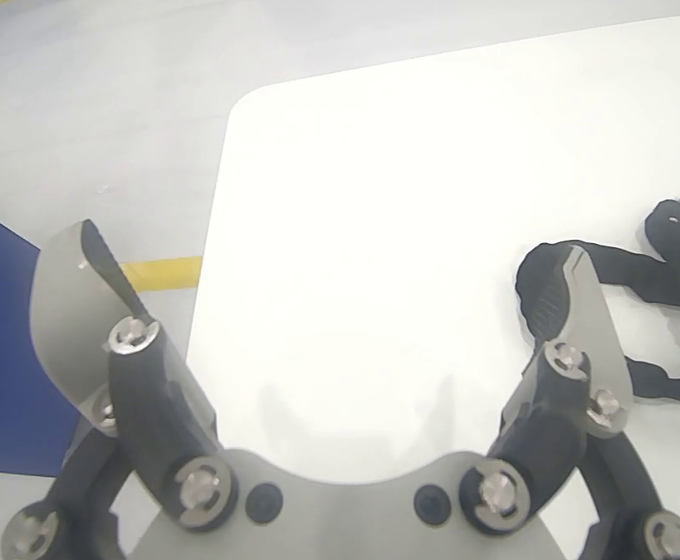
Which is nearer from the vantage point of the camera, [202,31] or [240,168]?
[240,168]

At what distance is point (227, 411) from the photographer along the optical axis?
1.050 feet

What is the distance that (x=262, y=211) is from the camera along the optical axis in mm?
404

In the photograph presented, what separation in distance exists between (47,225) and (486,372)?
1607 mm

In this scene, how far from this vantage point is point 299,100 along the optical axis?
18.32 inches

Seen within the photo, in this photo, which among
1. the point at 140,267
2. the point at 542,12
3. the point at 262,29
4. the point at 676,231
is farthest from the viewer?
the point at 262,29

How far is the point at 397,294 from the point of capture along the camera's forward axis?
334 millimetres

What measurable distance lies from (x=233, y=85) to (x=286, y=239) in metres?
1.435

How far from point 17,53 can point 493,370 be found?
9.857 ft

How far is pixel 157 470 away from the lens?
68 mm

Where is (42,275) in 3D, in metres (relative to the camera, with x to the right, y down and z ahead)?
(-0.070, -0.001, 0.094)

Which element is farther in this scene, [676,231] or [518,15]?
[518,15]

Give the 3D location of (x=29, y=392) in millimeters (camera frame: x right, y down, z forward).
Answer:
(-598, 218, 784)

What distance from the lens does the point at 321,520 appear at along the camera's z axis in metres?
0.062

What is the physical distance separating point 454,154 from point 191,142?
4.243 ft

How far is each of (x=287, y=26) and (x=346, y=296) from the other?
1801 mm

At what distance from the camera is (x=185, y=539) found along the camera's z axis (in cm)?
6.0

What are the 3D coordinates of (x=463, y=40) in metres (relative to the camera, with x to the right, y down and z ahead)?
(0.484, -0.933, 1.427)

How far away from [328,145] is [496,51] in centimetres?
23.4

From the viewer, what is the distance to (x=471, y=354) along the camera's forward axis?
11.77 inches

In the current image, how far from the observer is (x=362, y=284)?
34.5cm

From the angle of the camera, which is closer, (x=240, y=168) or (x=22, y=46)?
(x=240, y=168)

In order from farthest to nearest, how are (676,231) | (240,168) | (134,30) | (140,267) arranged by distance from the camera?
(134,30)
(140,267)
(240,168)
(676,231)
